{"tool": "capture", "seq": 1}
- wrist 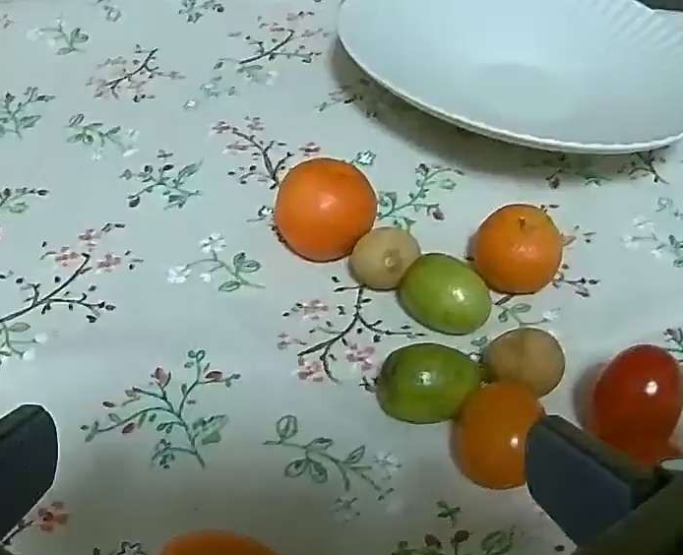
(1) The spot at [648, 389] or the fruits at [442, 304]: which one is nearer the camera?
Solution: The spot at [648, 389].
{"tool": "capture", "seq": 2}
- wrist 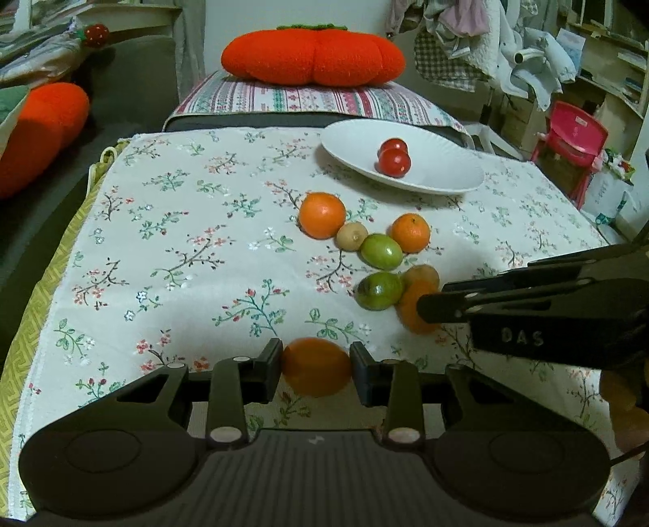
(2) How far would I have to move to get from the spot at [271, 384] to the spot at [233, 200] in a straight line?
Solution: 23.7 cm.
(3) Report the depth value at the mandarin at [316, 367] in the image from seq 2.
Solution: 13.6 cm.
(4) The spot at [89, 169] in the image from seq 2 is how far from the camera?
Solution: 28.3 cm.
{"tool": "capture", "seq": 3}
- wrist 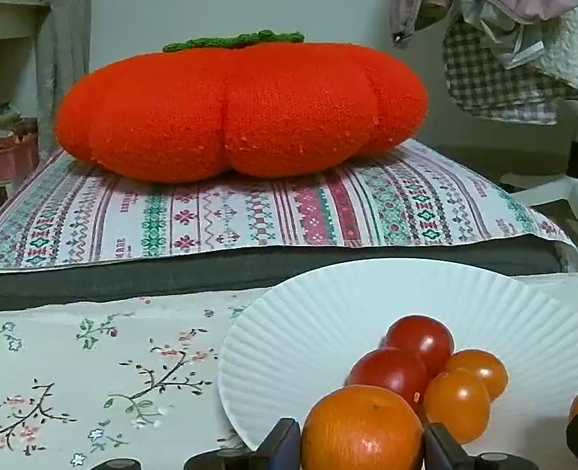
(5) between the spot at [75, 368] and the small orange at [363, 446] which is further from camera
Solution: The spot at [75, 368].
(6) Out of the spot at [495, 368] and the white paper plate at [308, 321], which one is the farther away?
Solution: The white paper plate at [308, 321].
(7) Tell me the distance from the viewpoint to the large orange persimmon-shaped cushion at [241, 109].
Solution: 37.1 cm.
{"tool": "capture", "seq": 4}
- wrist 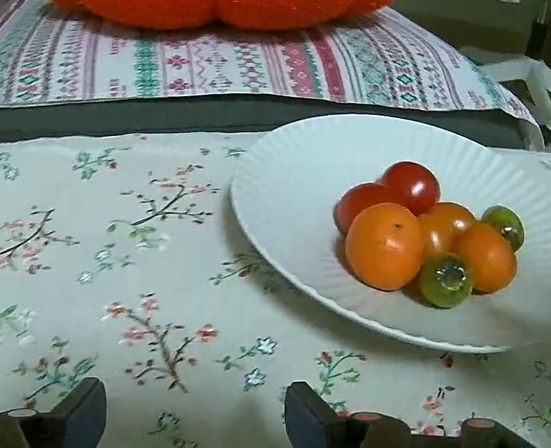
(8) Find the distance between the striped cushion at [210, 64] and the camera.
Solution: 40.2 cm.
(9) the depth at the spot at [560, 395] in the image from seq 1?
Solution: 26.4 cm.
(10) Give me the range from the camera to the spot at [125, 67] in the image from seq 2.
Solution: 35.7 cm.
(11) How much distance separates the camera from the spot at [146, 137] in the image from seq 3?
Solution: 37.6 cm.
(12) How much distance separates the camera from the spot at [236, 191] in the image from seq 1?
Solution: 33.3 cm.
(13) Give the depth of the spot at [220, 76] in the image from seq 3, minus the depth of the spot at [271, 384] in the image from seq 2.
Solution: 27.7 cm.
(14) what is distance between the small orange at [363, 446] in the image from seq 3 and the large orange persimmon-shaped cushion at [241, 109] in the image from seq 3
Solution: 29.0 cm.
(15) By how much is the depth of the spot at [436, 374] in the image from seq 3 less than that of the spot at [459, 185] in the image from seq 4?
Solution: 9.5 cm.
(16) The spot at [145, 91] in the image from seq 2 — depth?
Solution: 42.0 cm.
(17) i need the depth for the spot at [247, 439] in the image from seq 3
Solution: 18.2 cm.
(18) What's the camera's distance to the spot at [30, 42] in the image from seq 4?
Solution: 40.4 cm.
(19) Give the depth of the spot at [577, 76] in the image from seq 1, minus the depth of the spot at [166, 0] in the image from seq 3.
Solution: -125.9 cm.
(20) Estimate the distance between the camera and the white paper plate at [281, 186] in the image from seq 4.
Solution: 30.7 cm.
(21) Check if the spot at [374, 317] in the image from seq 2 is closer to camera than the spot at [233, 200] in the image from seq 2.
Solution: Yep.
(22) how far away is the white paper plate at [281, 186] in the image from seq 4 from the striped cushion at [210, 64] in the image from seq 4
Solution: 15.2 cm.
